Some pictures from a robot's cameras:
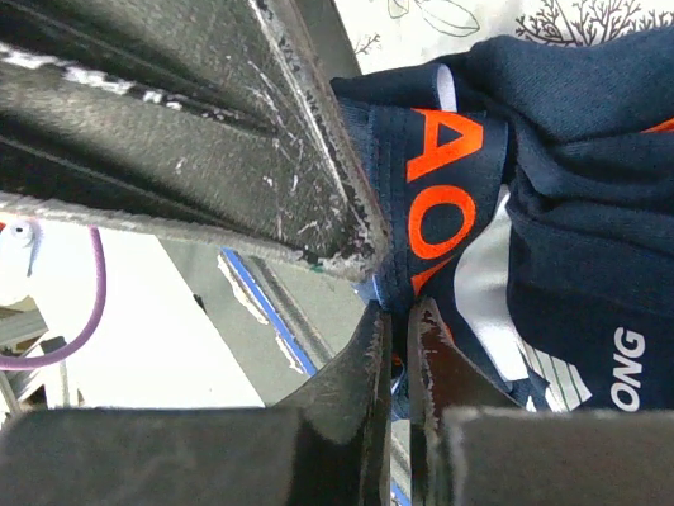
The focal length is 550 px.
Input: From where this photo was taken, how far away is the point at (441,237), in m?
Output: about 0.126 meters
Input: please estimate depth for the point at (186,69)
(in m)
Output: about 0.087 meters
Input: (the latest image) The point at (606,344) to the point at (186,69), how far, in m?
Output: about 0.089 meters
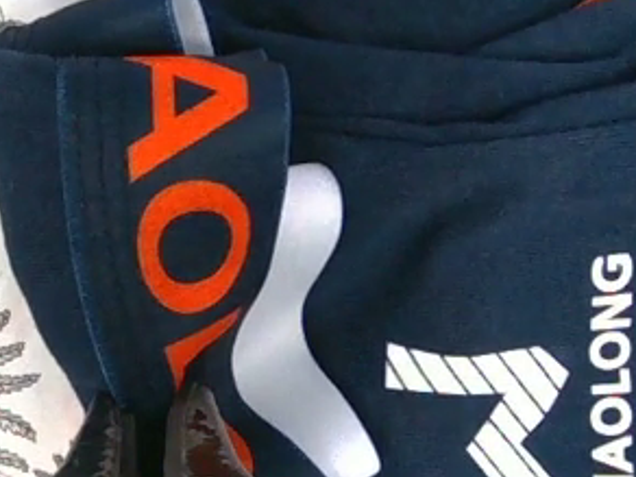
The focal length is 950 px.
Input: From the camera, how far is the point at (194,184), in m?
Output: about 0.127 meters
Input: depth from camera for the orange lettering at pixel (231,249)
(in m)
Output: about 0.133 meters
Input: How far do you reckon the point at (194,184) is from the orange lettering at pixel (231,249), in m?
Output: about 0.012 meters
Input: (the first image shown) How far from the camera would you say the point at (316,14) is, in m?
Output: about 0.145 meters
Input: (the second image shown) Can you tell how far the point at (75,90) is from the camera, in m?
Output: about 0.120 meters
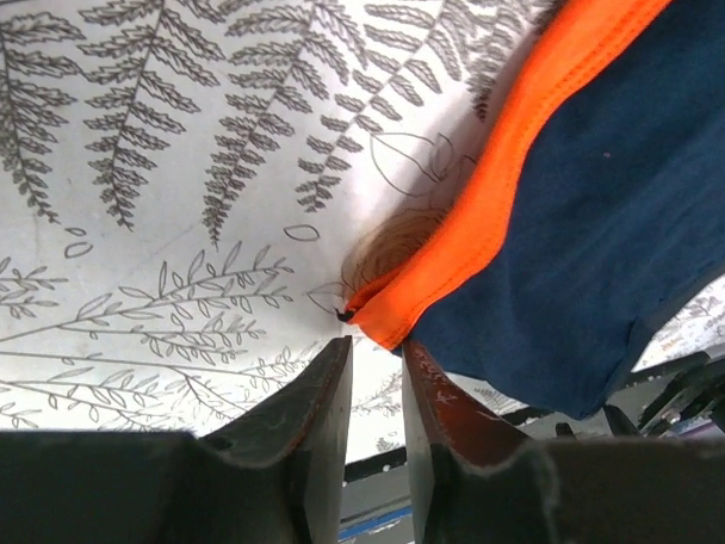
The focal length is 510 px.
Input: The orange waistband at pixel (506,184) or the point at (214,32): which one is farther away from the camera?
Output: the orange waistband at pixel (506,184)
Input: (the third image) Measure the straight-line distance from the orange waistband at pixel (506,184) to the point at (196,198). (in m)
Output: about 0.071 meters
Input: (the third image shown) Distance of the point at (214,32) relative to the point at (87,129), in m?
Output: about 0.027 meters
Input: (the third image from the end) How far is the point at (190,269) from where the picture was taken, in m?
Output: about 0.321 meters
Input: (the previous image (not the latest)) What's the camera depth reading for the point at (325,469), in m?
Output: about 0.156 meters
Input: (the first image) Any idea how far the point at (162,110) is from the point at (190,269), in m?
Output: about 0.239 meters
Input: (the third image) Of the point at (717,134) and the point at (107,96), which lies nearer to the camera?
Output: the point at (107,96)
